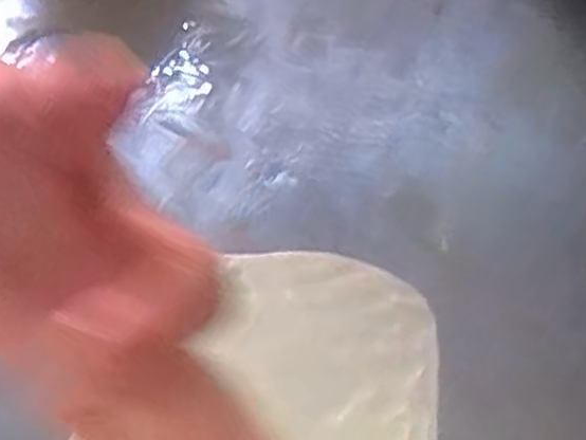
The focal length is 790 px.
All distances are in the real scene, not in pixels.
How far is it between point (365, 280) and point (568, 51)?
31.6cm

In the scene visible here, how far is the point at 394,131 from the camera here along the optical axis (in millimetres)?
733

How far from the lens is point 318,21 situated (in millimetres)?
779

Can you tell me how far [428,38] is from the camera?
78.0cm

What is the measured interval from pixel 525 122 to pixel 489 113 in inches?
1.40

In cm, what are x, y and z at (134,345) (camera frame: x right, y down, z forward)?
(-4.2, 3.3, 20.3)

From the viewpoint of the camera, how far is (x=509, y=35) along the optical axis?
2.587ft

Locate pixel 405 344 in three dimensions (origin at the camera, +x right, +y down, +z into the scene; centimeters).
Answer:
(8.7, 9.9, 63.2)

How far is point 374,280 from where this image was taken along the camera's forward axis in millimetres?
649

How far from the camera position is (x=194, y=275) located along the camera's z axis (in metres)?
0.18

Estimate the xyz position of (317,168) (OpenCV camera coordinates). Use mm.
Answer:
(20, -45, 717)

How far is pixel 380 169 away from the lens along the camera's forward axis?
716 mm

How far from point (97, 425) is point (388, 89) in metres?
0.56

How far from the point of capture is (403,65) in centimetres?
76.2

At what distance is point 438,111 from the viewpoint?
741mm
